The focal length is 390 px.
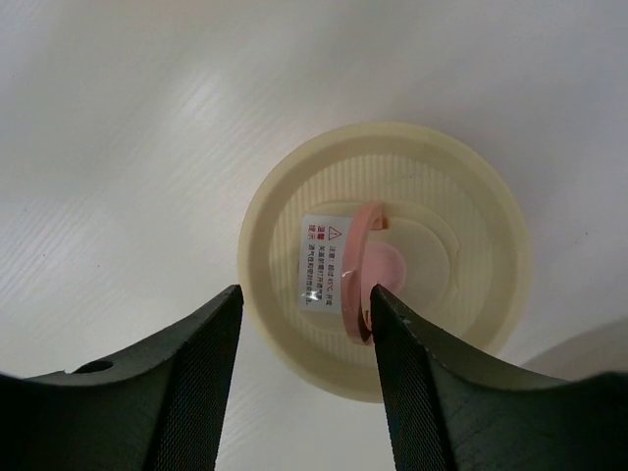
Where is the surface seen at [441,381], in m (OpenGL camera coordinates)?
(0.023, -0.026, -0.070)

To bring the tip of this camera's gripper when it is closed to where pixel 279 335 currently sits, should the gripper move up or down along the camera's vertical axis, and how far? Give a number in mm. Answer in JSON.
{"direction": "down", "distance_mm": 20}

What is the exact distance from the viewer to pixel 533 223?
0.199 m

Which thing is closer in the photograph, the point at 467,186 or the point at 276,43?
the point at 467,186

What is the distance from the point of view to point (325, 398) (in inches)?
9.57

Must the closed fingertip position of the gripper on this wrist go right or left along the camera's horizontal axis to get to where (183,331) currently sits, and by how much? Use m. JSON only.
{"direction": "left", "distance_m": 0.029}

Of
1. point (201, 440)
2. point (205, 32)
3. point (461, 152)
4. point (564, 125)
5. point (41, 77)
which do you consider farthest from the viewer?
point (41, 77)

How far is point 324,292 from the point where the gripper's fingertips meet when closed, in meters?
0.009

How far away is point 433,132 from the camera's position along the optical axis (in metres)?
0.142

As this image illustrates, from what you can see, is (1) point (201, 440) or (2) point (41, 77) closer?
(1) point (201, 440)

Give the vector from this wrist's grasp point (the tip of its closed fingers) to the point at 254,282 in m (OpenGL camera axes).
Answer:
(-0.020, 0.003, -0.006)

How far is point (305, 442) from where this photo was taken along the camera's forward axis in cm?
25.2

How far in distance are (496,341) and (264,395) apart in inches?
6.26

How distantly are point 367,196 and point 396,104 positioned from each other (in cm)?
8.0

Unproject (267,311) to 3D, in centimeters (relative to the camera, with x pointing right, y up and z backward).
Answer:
(-1.9, -3.0, -15.8)

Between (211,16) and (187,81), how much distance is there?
38 mm

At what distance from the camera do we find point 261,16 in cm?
20.5

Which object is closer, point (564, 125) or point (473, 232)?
point (473, 232)

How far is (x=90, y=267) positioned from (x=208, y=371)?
0.203 m

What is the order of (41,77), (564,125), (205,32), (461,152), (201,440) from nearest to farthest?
1. (201,440)
2. (461,152)
3. (564,125)
4. (205,32)
5. (41,77)

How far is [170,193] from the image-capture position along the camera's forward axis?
236mm

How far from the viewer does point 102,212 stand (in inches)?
9.76

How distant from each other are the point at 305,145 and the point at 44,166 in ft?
0.658

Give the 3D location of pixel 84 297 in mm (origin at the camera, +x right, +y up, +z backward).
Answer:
(-159, -41, -264)

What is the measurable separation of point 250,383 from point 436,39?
228mm

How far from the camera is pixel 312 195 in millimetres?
150

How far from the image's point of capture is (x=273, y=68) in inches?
8.25
